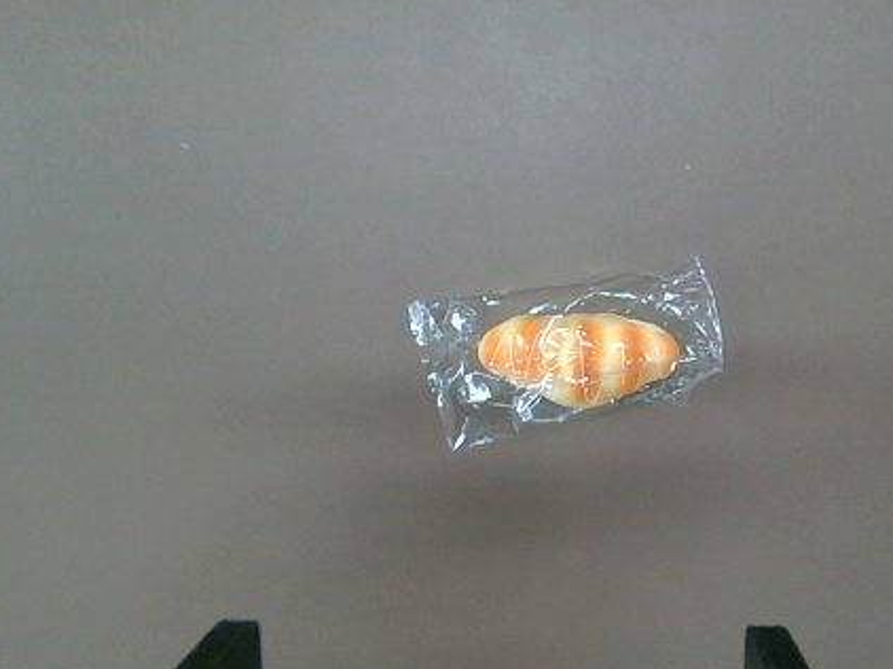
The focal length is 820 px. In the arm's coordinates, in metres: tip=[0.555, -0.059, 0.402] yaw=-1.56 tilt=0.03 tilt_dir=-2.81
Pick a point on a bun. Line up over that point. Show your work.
Bun: at (576, 354)
Where the gripper would land: (531, 301)
Gap right in the image ≈ 0.029 m
Gap up in the image ≈ -0.031 m
Image right, in the arm's axes = (cos(yaw), sin(yaw)) = (cos(-1.56), sin(-1.56)) = (0.011, -1.000)
Image up, in the arm's axes = (-sin(yaw), cos(yaw)) = (1.000, 0.011)
Move = gap right × image right + gap up × image up = 0.029 × (0.011, -1.000) + (-0.031) × (1.000, 0.011) = (-0.031, -0.029) m
Goal = tip + move = (0.555, -0.059) + (-0.031, -0.029) = (0.524, -0.088) m
Distance to move = √((-0.031)² + (-0.029)²) = 0.042 m
Lined up before moving (within 0.02 m)? 0.042 ≥ 0.02, so no
